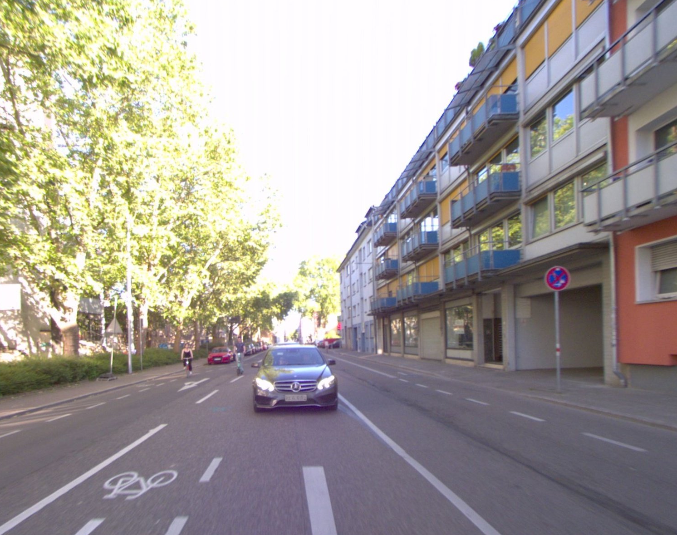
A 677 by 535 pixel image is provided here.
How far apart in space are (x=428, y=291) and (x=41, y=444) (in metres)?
20.0

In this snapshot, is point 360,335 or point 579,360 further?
point 360,335

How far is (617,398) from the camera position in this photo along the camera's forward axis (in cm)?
1018

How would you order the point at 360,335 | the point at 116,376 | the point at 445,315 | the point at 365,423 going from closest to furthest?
the point at 365,423 → the point at 116,376 → the point at 445,315 → the point at 360,335

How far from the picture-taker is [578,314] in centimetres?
1723

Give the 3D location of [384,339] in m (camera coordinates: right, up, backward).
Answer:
(3.92, -6.51, -36.90)

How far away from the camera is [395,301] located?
103 ft

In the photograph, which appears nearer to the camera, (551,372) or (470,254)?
(551,372)

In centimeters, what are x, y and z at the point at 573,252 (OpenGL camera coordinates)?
(601, 27, -1188)

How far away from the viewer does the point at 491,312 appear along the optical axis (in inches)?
763

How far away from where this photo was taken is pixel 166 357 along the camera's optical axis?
28.9m

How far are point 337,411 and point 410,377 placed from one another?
30.9 feet

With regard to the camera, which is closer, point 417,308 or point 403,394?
point 403,394

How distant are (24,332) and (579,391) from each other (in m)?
29.3

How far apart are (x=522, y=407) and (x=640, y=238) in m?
4.75

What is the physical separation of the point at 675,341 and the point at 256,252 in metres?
31.3

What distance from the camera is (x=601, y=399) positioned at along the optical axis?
10.3 meters

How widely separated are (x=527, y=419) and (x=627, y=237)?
5345 millimetres

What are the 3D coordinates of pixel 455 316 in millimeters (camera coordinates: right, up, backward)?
(6180, -2820, -23238)

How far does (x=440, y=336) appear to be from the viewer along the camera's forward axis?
79.0ft

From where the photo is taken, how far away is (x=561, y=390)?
11081mm

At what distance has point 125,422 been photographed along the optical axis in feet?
27.1

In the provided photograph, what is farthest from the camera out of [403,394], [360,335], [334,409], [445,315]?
[360,335]
